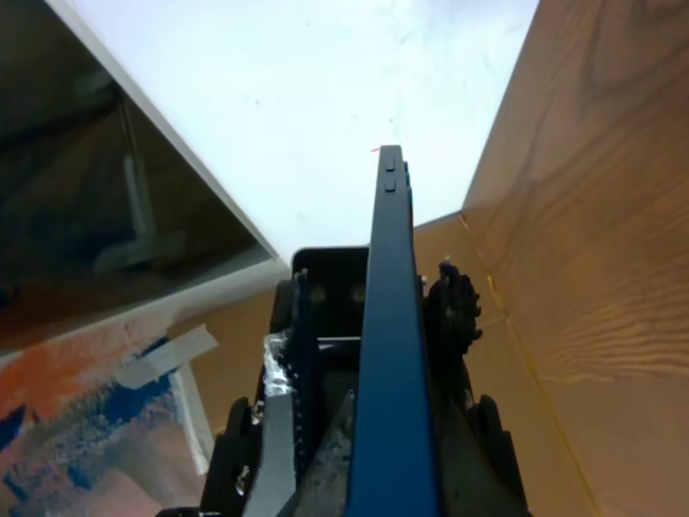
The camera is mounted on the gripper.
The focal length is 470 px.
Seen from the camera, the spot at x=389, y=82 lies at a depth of 0.462 meters.
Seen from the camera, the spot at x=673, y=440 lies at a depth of 0.449 meters.
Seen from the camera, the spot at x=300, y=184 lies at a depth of 0.601 meters.
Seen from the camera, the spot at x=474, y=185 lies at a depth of 0.776 meters.
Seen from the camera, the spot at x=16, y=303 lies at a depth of 0.974 meters.
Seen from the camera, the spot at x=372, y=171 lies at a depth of 0.632 meters.
